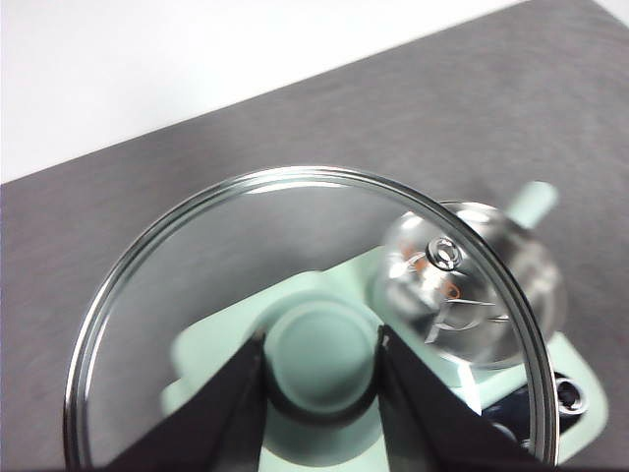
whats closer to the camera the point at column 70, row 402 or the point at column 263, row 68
point at column 70, row 402
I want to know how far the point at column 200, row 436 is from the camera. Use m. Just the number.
0.075
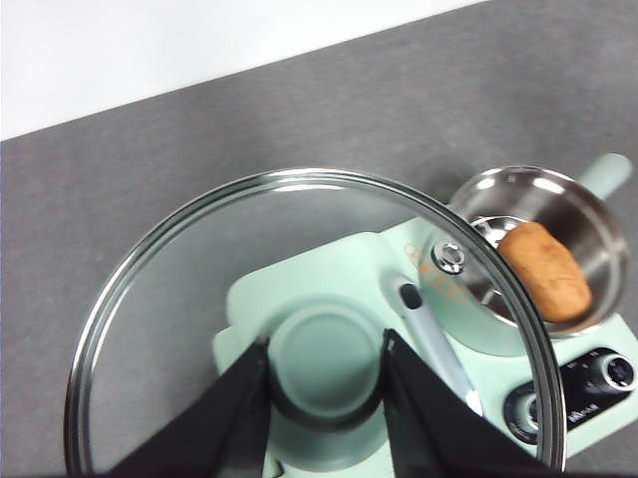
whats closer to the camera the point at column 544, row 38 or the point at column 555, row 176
point at column 555, row 176
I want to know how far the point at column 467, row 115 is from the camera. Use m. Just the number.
0.621
